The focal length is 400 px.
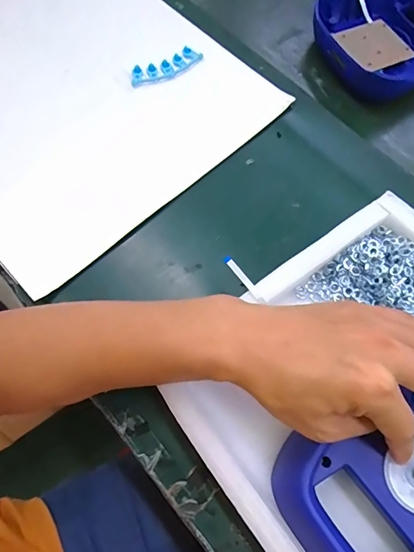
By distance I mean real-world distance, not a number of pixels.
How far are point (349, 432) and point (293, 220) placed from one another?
23.2cm

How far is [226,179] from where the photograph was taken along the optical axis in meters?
0.444

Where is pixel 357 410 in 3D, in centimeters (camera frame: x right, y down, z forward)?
(9.1, 8.2, 24.2)

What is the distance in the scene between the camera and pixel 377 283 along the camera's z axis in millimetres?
369

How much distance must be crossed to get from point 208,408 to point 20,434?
675 millimetres

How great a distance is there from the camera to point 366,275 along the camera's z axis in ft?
1.221

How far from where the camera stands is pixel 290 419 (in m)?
0.259

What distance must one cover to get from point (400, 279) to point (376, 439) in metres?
0.147

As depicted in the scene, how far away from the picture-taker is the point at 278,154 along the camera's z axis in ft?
1.520

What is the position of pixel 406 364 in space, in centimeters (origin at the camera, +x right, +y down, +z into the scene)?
(12.5, 5.6, 25.1)

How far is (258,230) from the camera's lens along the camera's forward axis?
42.8 cm

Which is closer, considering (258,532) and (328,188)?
(258,532)

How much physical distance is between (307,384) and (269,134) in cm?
32.3

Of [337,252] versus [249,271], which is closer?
[337,252]

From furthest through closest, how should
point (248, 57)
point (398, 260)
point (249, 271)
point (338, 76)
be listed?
1. point (248, 57)
2. point (338, 76)
3. point (249, 271)
4. point (398, 260)

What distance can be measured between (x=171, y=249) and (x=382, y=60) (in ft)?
1.157

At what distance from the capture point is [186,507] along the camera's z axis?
0.330m

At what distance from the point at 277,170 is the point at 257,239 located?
91 millimetres

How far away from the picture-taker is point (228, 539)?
12.66 inches

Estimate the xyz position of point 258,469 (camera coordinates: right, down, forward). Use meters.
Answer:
(0.041, 0.154, 0.318)

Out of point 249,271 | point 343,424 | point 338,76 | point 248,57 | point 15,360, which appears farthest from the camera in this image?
point 248,57

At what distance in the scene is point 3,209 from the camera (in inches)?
58.16

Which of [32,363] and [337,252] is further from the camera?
[337,252]
